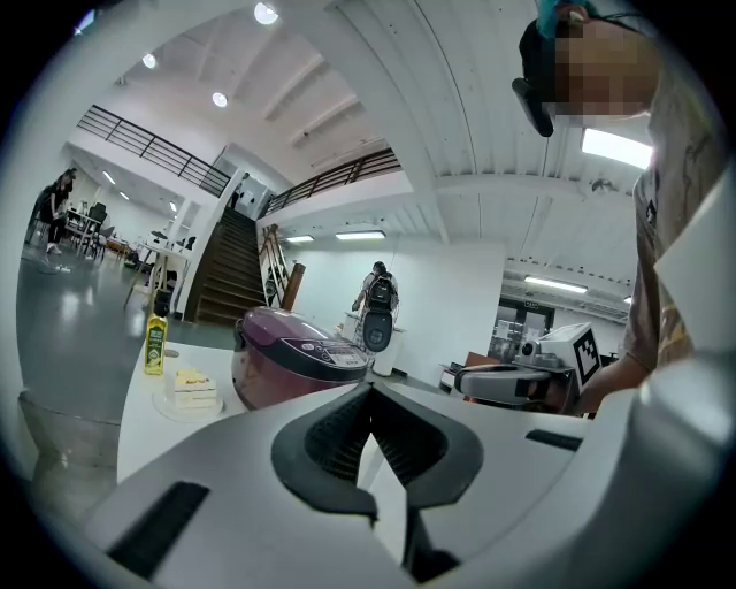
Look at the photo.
1. Estimate the distance between the camera and the spot at pixel (340,192). (in m) Answer in a sentence.
I'd say 2.70 meters.
2. please estimate depth for the spot at pixel (238,300)
(in m) Answer in a sentence.
I'd estimate 2.55 meters.
3. Could you estimate how far the spot at pixel (391,242) is from the camera (m)? Tell me briefly.
Somewhere near 3.51 meters.
4. Give the depth of the spot at pixel (205,319) relative to the camera. (in m) Tell me briefly.
Looks like 1.87 meters.
